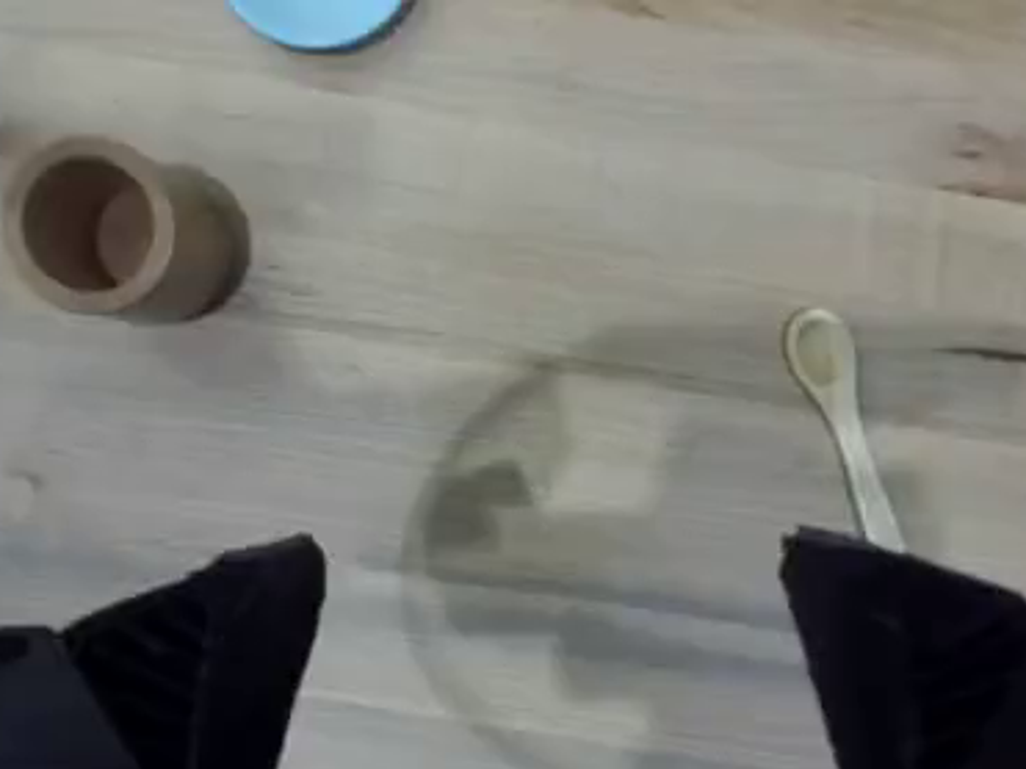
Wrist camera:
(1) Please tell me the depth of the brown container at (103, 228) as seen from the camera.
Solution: 39 cm
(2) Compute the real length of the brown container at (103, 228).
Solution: 8 cm
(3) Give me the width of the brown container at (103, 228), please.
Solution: 5 cm
